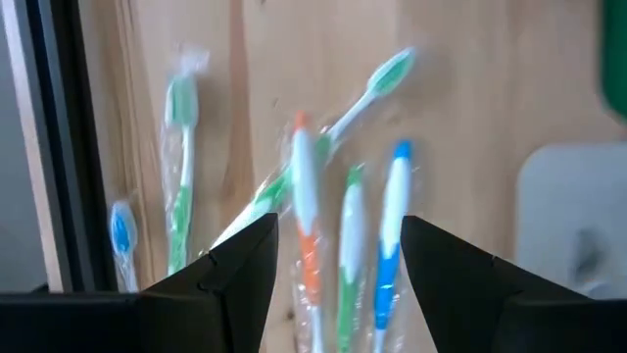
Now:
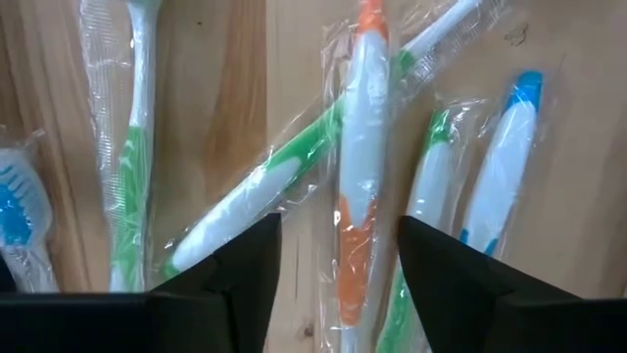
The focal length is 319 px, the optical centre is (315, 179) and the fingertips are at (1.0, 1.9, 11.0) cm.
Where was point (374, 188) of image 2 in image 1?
[315, 212]
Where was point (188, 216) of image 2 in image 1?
[211, 235]
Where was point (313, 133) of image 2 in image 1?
[278, 184]
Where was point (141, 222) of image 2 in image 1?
[185, 239]
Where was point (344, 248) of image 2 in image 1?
[304, 248]
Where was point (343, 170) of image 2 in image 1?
[295, 203]
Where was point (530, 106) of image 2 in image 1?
[406, 160]
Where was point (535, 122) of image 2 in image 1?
[409, 170]
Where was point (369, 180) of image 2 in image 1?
[312, 208]
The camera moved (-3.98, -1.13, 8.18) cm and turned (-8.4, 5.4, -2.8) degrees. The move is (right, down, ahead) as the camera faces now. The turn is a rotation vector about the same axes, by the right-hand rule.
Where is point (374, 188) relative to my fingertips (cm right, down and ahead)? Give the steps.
Same point in image 1: (315, 212)
Lens distortion: small
Corrected for the turn = (315, 212) rotated by (8.4, -5.4, 2.8) degrees = (284, 164)
Disparity in x = 284 − 374 = -90 px
Pixels from centre = 284 − 315 = -31 px
Depth = (focal length × move right − pixels from centre × move ahead) ÷ disparity = (319 × (-3.98) − (-31) × 8.18) ÷ (-90) = (-1269.62 − (-253.58)) ÷ (-90) = -1016.04 ÷ (-90) = 11.3 cm
Right of the camera = (x − centre x) × depth ÷ focal length = (374 − 315) × 11.3 ÷ 319 = 2.1 cm
Down from the camera = (y − centre y) × depth ÷ focal length = (188 − 179) × 11.3 ÷ 319 = 0.3 cm
From the fingertips = (right, down, depth) − fingertips = (2.1, 0.3, 11.3) − (1.0, 1.9, 11.0) = (1.1, -1.6, 0.3) cm
Between the fingers? maybe
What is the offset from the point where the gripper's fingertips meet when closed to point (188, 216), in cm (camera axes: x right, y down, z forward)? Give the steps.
Same point in image 1: (211, 235)
Lens distortion: small
Corrected for the turn = (211, 235) rotated by (8.4, -5.4, 2.8) degrees = (177, 183)
Disparity in y = 183 − 216 = -33 px
Pixels from centre = 183 − 179 = 4 px
Depth = (focal length × move down − pixels from centre × move ahead) ÷ disparity = (319 × (-1.13) − 4 × 8.18) ÷ (-33) = (-360.47 − 32.72) ÷ (-33) = -393.19 ÷ (-33) = 11.9 cm
Right of the camera = (x − centre x) × depth ÷ focal length = (188 − 315) × 11.9 ÷ 319 = -4.7 cm
Down from the camera = (y − centre y) × depth ÷ focal length = (216 − 179) × 11.9 ÷ 319 = 1.4 cm
From the fingertips = (right, down, depth) − fingertips = (-4.7, 1.4, 11.9) − (1.0, 1.9, 11.0) = (-5.7, -0.5, 0.9) cm
Between the fingers? no
